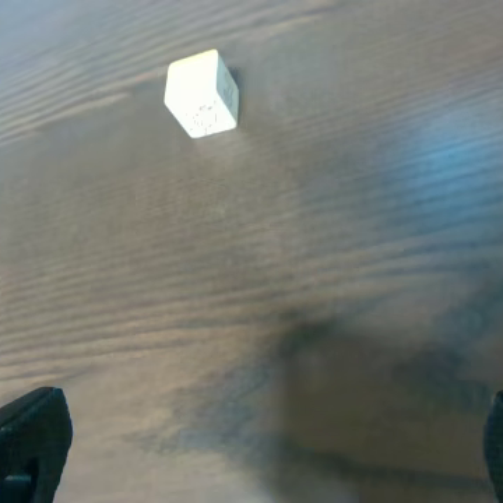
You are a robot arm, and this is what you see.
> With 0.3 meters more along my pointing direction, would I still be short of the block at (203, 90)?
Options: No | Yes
No
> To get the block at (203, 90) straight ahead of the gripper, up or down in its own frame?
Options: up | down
up
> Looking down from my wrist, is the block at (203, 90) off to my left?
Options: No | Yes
Yes
